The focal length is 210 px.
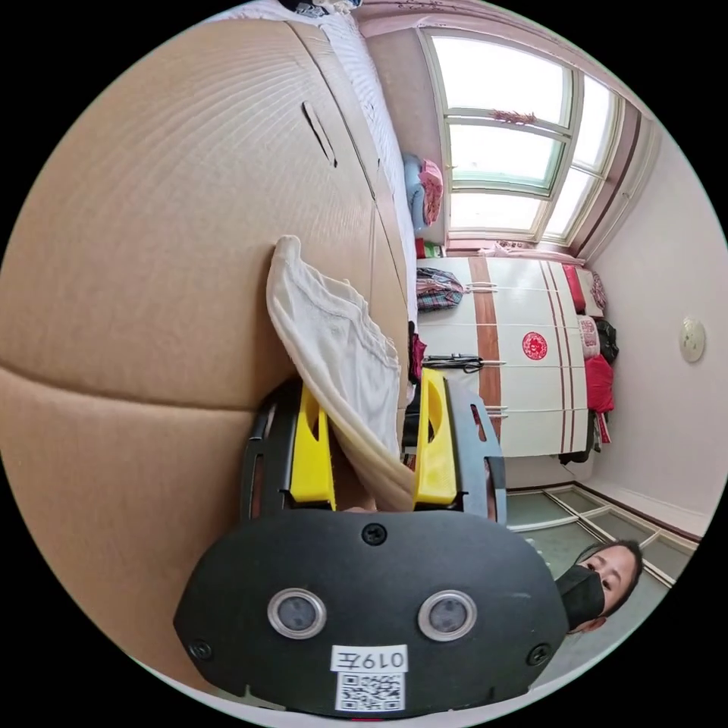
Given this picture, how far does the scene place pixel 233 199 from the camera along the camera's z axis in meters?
0.098

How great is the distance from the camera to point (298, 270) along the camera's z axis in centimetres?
16.2

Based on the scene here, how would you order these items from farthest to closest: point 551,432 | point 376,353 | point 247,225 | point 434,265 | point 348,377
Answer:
point 434,265 → point 551,432 → point 376,353 → point 348,377 → point 247,225

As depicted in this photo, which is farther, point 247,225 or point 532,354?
point 532,354

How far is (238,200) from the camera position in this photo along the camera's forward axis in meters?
0.103

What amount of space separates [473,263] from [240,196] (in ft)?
11.532

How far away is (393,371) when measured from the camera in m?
0.579

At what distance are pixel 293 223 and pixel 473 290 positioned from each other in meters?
3.178

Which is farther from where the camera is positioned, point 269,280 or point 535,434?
point 535,434

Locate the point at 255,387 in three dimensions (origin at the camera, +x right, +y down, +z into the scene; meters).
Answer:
(-0.076, 0.013, 0.136)

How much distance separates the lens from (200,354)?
0.310ft

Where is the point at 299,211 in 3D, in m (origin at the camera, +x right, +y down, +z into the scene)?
(-0.067, -0.156, 0.173)

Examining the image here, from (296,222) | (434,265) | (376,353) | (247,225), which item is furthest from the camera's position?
(434,265)

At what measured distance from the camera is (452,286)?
8.685 feet

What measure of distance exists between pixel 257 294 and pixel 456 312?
9.905 feet

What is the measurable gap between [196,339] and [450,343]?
2.884m

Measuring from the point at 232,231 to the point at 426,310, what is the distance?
290.6cm

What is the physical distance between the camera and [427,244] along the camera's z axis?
3.040 m

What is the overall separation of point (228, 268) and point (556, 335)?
3.507 m

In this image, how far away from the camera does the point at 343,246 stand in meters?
0.287

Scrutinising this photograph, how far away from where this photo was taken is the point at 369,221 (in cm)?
42.1

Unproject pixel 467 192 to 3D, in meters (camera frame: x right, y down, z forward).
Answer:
(1.415, -2.452, 2.168)
